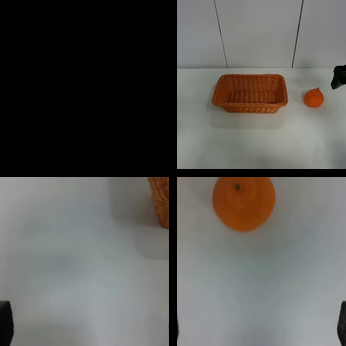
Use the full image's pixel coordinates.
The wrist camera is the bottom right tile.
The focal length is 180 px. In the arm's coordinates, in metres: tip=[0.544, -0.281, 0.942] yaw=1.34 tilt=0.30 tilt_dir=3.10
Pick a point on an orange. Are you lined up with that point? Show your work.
Orange: at (243, 202)
Going straight down, the gripper lands at: (256, 270)
Offset right in the picture ~ -0.024 m
Offset up in the picture ~ 0.114 m
Picture right, in the arm's axes = (cos(yaw), sin(yaw)) = (cos(1.34), sin(1.34)) = (0.229, 0.973)
Picture up, in the arm's axes = (-sin(yaw), cos(yaw)) = (-0.973, 0.229)
Move = offset right * picture right + offset up * picture up = -0.024 * (0.229, 0.973) + 0.114 * (-0.973, 0.229) = (-0.116, 0.003) m
Goal = tip + move = (0.544, -0.281) + (-0.116, 0.003) = (0.428, -0.278) m
Distance to move = sqrt((-0.116)**2 + 0.003**2) = 0.116 m
Lined up (within 0.02 m)? 0.116 >= 0.02, so no
